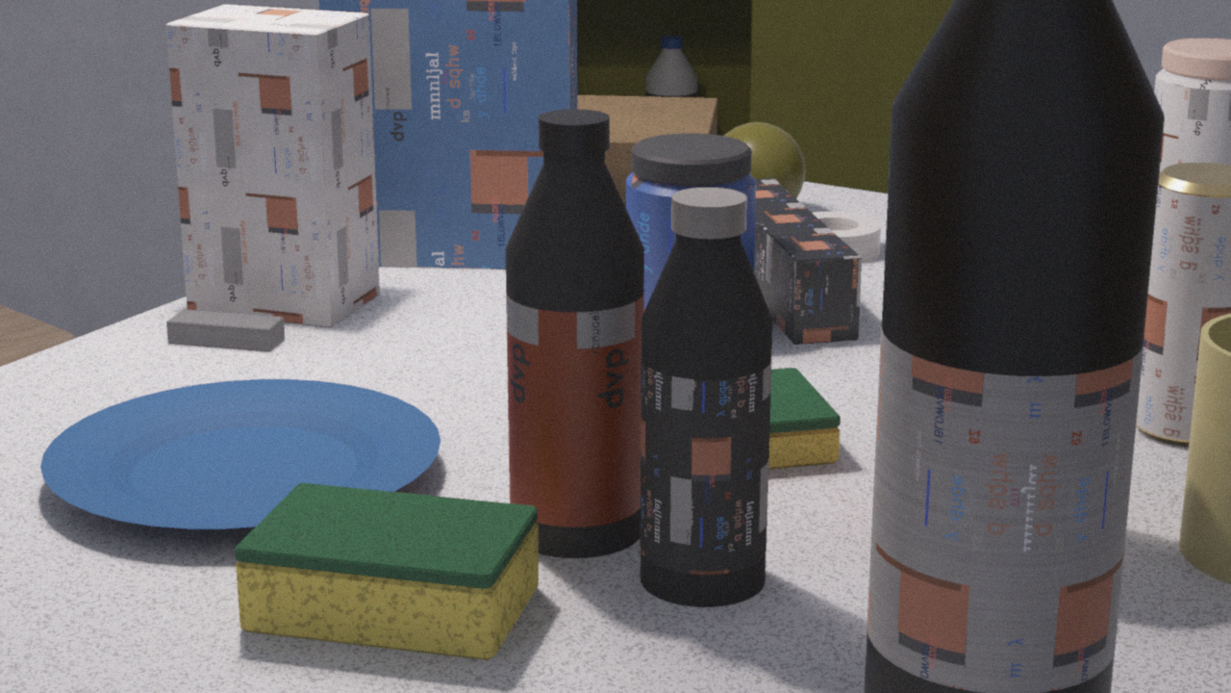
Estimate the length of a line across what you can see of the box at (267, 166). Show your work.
Real size ≈ 11.4 cm
Edge pixels: (177, 170), (374, 162)
Size in the image = √((374 - 177)² + (170 - 162)²) = 197 px
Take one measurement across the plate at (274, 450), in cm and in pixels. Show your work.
Real size ≈ 18.6 cm
Edge pixels: (40, 468), (439, 439)
Size in the image = √((439 - 40)² + (468 - 439)²) = 400 px
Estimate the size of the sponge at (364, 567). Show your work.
Real size ≈ 12.5 cm
Edge pixels: (236, 555), (537, 585)
Size in the image = √((537 - 236)² + (585 - 555)²) = 302 px
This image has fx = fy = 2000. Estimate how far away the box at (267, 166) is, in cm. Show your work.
Depth = focal length · real size / size in the image = 2000 · 11.4 / 197 = 115.7 cm
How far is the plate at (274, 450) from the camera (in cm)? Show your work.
Depth = focal length · real size / size in the image = 2000 · 18.6 / 400 = 93.0 cm
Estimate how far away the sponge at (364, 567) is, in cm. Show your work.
Depth = focal length · real size / size in the image = 2000 · 12.5 / 302 = 82.8 cm
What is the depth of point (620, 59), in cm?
282.8
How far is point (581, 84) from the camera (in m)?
2.838
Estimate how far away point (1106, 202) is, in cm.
62.8
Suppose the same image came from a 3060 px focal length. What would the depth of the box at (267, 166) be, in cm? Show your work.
Depth = focal length · real size / size in the image = 3060 · 11.4 / 197 = 177.1 cm
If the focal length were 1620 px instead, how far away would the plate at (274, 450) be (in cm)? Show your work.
Depth = focal length · real size / size in the image = 1620 · 18.6 / 400 = 75.3 cm
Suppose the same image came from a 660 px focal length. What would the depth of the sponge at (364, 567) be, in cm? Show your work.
Depth = focal length · real size / size in the image = 660 · 12.5 / 302 = 27.3 cm
